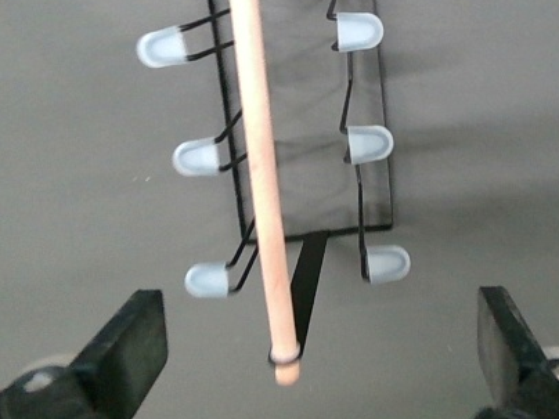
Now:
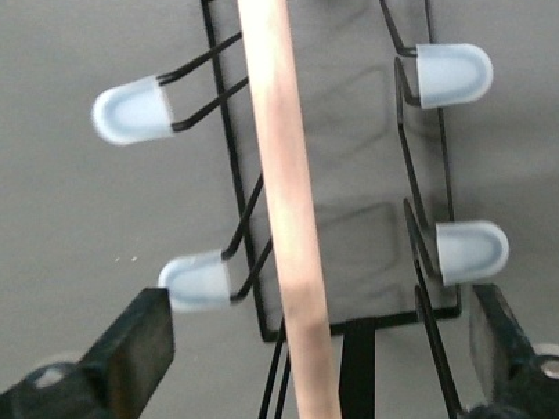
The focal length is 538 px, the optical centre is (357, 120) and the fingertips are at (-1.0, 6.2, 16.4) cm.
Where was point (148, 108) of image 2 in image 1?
[172, 45]
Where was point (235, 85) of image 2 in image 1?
[226, 42]
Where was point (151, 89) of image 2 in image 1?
[174, 33]
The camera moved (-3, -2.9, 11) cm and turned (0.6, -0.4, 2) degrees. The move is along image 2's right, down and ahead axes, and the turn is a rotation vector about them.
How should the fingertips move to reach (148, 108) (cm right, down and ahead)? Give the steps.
Same point in image 1: (172, 45)
Lens distortion: small
Without the rotation = (172, 45) rotated by (-0.6, 0.4, -2) degrees = (174, 57)
Disparity in y = 57 - 108 = -51 px
Pixels from centre = 57 - 120 = -63 px
Depth = (focal length · move down - pixels from centre · move ahead) / disparity = (538 · (-2.9) - (-63) · 11) / (-51) = (-1560.2 - (-693)) / (-51) = -867.2 / (-51) = 17.0 cm
Right of the camera = (x - centre x) · depth / focal length = (148 - 357) · 17.0 / 538 = -6.6 cm
Down from the camera = (y - centre y) · depth / focal length = (108 - 120) · 17.0 / 538 = -0.4 cm
Offset = (right, down, depth) - fingertips = (-6.6, -0.4, 17.0) - (-1.0, 6.2, 16.4) = (-5.6, -6.6, 0.6) cm
Between the fingers? no
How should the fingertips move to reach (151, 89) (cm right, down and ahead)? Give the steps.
Same point in image 1: (174, 33)
Lens distortion: small
Without the rotation = (174, 33) rotated by (-0.6, 0.4, -2) degrees = (176, 45)
Disparity in y = 45 - 89 = -44 px
Pixels from centre = 45 - 120 = -75 px
Depth = (focal length · move down - pixels from centre · move ahead) / disparity = (538 · (-2.9) - (-75) · 11) / (-44) = (-1560.2 - (-825)) / (-44) = -735.2 / (-44) = 16.7 cm
Right of the camera = (x - centre x) · depth / focal length = (151 - 357) · 16.7 / 538 = -6.4 cm
Down from the camera = (y - centre y) · depth / focal length = (89 - 120) · 16.7 / 538 = -1.0 cm
Offset = (right, down, depth) - fingertips = (-6.4, -1.0, 16.7) - (-1.0, 6.2, 16.4) = (-5.4, -7.2, 0.3) cm
Between the fingers? no
